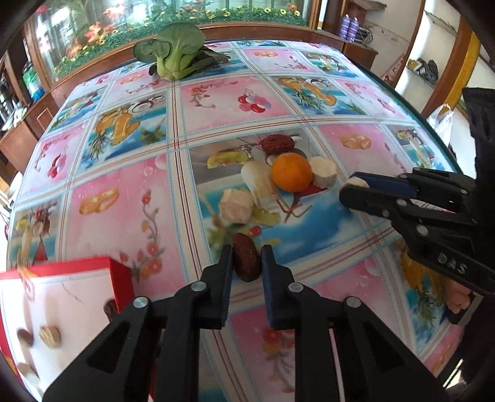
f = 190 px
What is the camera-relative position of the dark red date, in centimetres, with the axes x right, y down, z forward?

(0.0, 3.5, 11.2)

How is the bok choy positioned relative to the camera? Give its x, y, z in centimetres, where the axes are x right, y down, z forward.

(-10.9, -22.8, 21.2)

